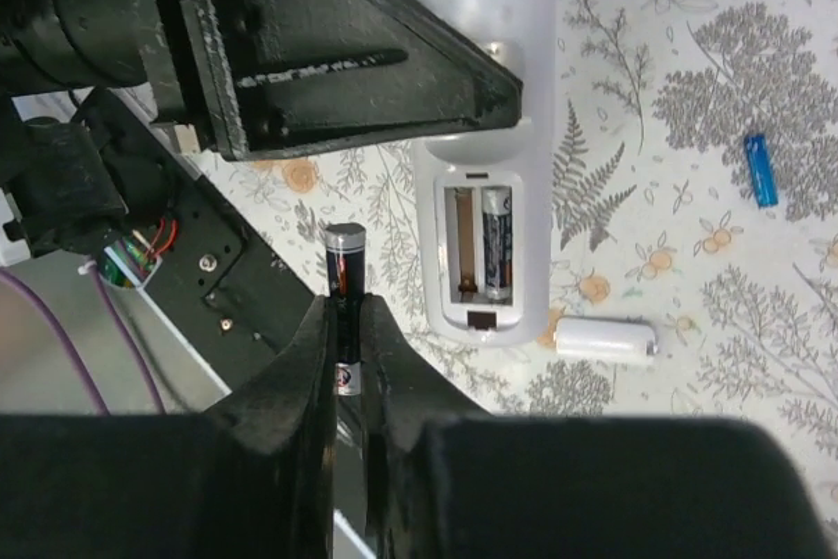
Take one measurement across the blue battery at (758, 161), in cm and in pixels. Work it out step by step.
Real span ≈ 4.2 cm
Edge pixels: (753, 135), (768, 205)
Span in pixels = √((768 - 753)² + (205 - 135)²) = 72 px
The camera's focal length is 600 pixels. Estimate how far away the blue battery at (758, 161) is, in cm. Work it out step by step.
Depth = focal length · real span / span in pixels = 600 · 4.2 / 72 = 35.0 cm
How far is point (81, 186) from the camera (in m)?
0.392
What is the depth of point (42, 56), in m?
0.199
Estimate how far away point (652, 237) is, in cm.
37.9
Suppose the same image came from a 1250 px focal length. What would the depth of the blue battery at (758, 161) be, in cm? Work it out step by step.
Depth = focal length · real span / span in pixels = 1250 · 4.2 / 72 = 72.9 cm
